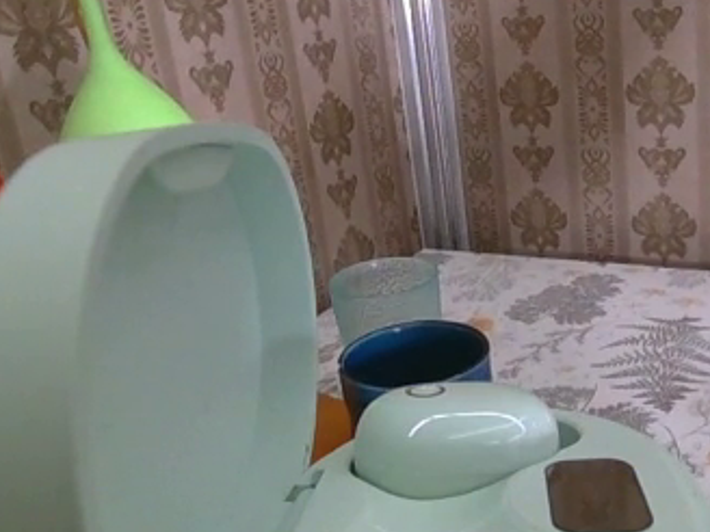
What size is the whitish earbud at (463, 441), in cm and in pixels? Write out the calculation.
Actual size: about 2.0 cm
Edges: (356, 441), (557, 441)
Size in the image = 557 - 356 = 201 px
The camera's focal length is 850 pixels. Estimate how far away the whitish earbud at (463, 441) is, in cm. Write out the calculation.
Distance = focal length * actual size / size in the image = 850 * 2.0 / 201 = 8.5 cm
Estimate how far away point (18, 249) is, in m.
0.047
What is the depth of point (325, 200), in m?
0.822
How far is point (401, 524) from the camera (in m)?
0.073
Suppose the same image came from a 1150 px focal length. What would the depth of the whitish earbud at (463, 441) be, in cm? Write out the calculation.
Distance = focal length * actual size / size in the image = 1150 * 2.0 / 201 = 11.4 cm
